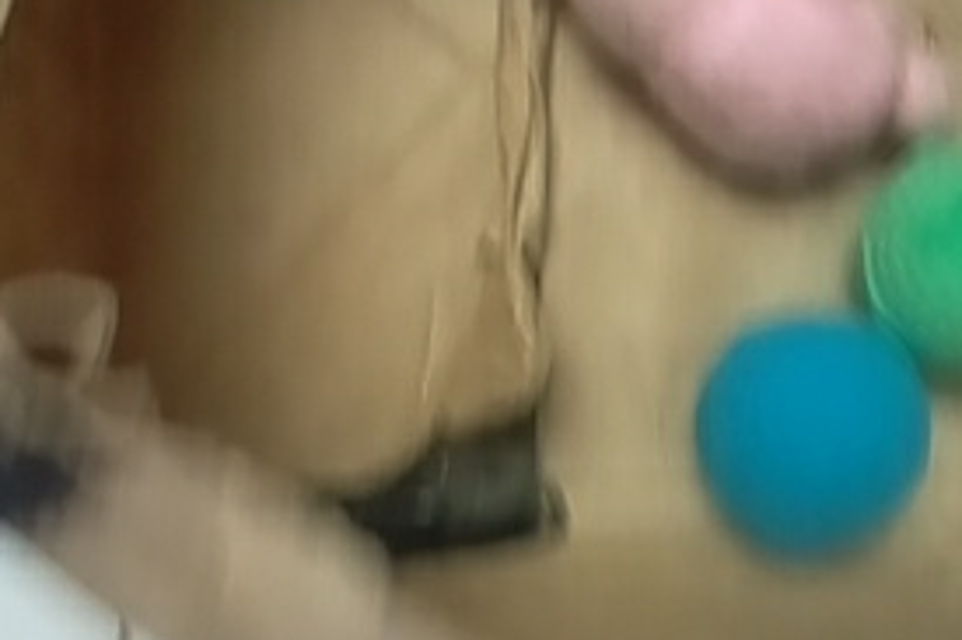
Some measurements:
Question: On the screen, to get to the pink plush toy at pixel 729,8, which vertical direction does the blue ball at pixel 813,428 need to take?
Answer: Up

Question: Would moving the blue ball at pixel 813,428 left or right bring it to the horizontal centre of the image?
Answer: Left

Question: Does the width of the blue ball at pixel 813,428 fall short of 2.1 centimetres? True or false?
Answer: False

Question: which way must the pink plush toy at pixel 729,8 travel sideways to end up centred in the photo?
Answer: Left

